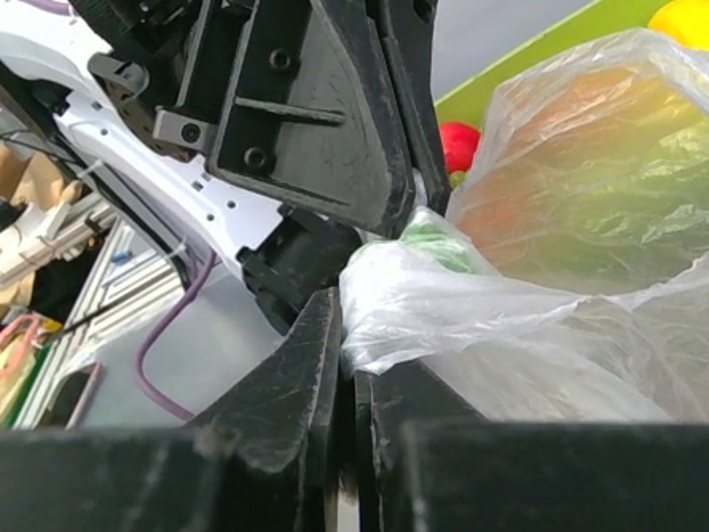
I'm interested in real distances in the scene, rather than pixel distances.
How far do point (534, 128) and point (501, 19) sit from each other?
0.61 meters

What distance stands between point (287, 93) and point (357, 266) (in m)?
0.09

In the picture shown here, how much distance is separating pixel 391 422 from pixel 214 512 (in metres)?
0.04

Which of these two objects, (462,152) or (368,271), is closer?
(368,271)

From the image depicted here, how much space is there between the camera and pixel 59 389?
89.2cm

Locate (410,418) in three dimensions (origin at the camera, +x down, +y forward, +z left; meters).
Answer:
(0.018, 0.083, -0.007)

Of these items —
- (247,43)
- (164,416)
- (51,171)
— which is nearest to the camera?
(247,43)

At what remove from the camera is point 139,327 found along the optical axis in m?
0.91

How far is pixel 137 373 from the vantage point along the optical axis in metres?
0.77

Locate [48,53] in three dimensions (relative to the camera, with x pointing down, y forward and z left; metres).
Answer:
(-0.133, 0.423, 0.191)

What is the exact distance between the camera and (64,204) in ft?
4.72

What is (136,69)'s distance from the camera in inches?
12.94

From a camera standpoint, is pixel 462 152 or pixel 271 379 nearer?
pixel 271 379

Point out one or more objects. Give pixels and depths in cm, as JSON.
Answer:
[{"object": "bag", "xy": [638, 198], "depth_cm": 17.4}]

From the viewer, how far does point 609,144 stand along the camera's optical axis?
0.581ft

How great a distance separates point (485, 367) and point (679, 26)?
588 mm

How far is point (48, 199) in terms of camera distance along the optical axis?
1456 millimetres

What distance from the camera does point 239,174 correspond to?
19.5 cm
